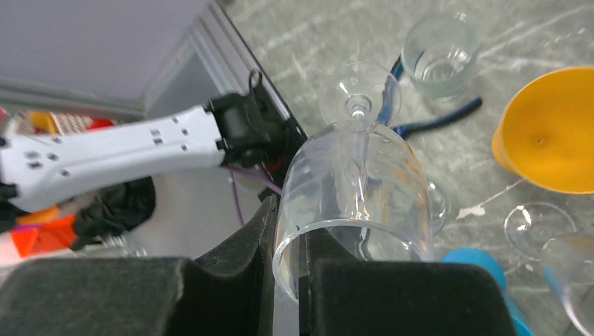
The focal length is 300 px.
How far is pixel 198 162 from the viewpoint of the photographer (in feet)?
1.150

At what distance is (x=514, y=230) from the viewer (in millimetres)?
350

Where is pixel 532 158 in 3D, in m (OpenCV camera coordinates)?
(0.206, -0.007, 0.269)

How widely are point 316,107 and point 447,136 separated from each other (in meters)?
0.191

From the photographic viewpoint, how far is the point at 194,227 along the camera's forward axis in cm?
58.9

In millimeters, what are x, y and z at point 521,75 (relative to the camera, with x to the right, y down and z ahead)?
(252, -104, 346)

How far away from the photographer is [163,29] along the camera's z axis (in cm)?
55.3

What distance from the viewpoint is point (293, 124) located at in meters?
0.484

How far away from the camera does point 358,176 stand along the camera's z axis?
114mm

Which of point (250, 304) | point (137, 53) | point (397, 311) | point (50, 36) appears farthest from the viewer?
point (137, 53)

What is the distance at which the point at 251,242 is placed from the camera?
0.290 feet

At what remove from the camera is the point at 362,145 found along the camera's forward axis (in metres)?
0.128

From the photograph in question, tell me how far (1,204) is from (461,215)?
471 millimetres

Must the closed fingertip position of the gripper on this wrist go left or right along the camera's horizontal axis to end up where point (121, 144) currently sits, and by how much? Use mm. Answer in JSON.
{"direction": "left", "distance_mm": 179}

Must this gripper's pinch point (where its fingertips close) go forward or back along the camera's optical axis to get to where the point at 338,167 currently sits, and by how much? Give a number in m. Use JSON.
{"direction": "back", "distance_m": 0.030}

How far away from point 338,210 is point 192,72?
0.576m

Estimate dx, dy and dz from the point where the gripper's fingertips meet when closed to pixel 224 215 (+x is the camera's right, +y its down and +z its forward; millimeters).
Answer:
(-136, 70, 403)

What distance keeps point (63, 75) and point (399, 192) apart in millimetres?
637

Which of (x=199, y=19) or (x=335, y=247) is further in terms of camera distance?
(x=199, y=19)

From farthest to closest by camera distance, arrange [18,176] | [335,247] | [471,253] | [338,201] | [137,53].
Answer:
1. [137,53]
2. [471,253]
3. [18,176]
4. [338,201]
5. [335,247]

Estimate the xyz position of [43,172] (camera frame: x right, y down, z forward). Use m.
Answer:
(-0.235, 0.005, 0.272)

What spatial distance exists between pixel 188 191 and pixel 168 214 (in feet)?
0.251

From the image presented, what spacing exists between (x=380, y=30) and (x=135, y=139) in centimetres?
34.2

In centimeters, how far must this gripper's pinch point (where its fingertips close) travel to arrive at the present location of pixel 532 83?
19.2

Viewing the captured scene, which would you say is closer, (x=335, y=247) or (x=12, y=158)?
(x=335, y=247)

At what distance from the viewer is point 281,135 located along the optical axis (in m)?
0.462

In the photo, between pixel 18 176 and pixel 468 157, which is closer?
pixel 18 176
